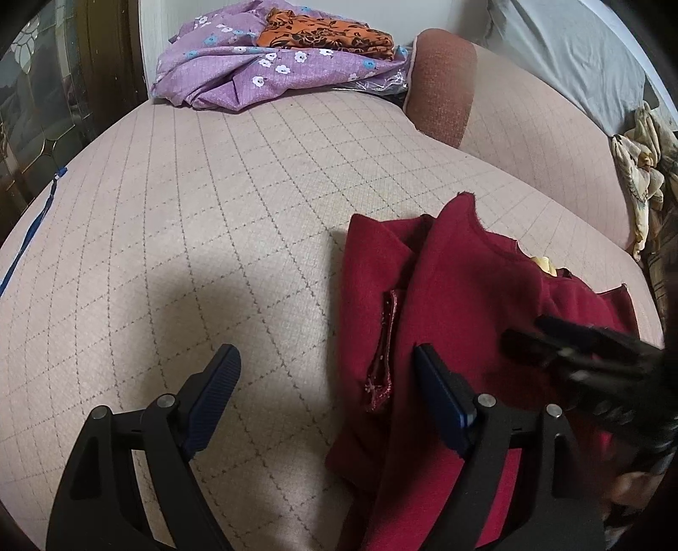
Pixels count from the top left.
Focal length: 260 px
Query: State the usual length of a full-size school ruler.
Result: About 30 centimetres.
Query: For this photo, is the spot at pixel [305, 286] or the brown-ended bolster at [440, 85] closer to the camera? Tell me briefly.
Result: The spot at pixel [305, 286] is nearer.
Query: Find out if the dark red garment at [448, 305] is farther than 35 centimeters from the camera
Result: No
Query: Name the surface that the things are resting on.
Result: They are on a bed with a beige quilted cover.
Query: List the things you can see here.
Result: There is a dark red garment, a purple flowered cloth, an orange patterned cloth, a bolster, a grey pillow, a blue strip and black grippers.
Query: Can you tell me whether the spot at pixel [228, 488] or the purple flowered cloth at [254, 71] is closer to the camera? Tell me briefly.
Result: The spot at pixel [228, 488].
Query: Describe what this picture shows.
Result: Black gripper jaws are at a dark red garment on a quilted, light-coloured surface, with another gripper at the right and a bolster and folded fabrics behind.
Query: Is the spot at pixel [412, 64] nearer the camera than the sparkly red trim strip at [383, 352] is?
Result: No
